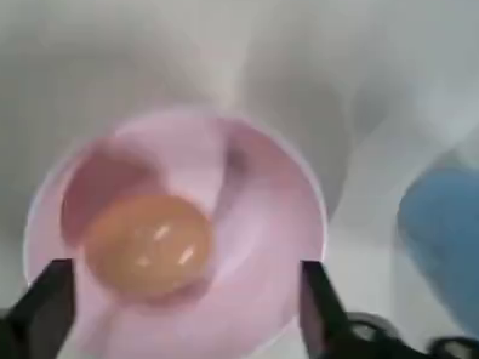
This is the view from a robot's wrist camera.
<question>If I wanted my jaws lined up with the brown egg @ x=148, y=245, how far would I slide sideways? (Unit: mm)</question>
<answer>left 21</answer>
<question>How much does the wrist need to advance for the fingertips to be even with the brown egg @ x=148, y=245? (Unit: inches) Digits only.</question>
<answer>1.8</answer>
